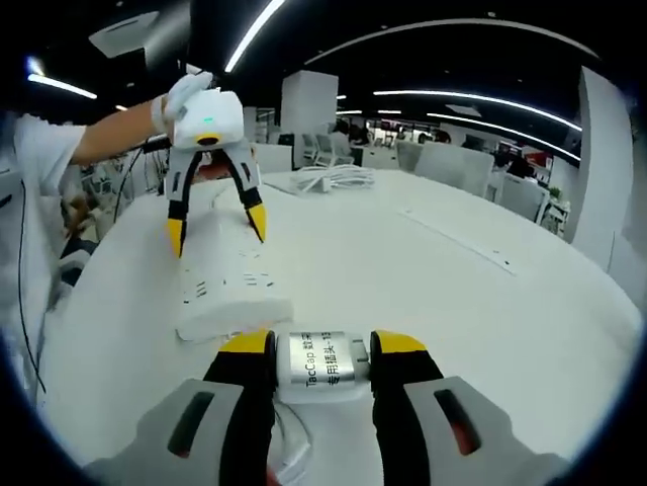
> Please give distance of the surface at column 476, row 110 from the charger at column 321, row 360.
18.4 feet
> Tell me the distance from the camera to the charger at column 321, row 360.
0.3 feet
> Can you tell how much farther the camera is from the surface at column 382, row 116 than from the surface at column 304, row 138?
2.4 feet
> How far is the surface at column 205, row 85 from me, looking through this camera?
0.5 feet
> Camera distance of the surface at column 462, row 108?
11.2 feet
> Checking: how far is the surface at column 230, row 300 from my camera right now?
0.4 feet
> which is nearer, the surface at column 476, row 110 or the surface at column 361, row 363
The surface at column 361, row 363
